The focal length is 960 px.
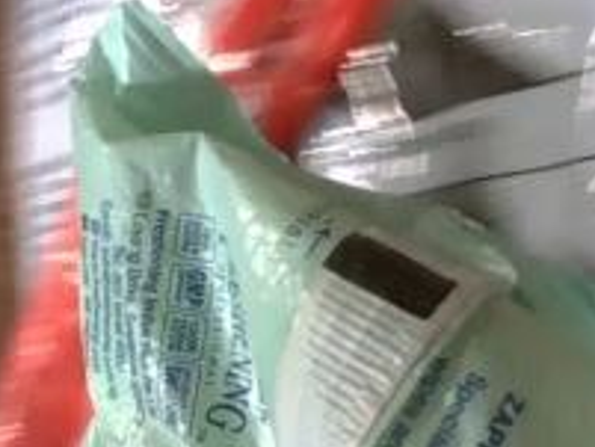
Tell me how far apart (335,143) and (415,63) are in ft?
0.052

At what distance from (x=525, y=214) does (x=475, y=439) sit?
0.041 metres

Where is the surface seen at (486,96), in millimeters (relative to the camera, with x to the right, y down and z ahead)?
(23, -15, 113)

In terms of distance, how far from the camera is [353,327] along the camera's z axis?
0.077 m

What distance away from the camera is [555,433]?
73mm

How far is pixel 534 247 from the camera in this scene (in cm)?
10.5

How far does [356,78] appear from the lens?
0.127m

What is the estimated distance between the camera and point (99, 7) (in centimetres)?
16.1

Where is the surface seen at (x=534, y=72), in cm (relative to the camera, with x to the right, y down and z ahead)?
(2.7, -1.7, 10.9)

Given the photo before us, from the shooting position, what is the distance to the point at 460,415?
0.073m

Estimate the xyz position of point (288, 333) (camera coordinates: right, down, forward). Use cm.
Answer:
(-0.1, 0.9, 8.1)

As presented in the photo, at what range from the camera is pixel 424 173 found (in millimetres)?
119

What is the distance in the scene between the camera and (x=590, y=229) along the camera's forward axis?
102 millimetres

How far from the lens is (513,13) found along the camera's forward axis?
111mm
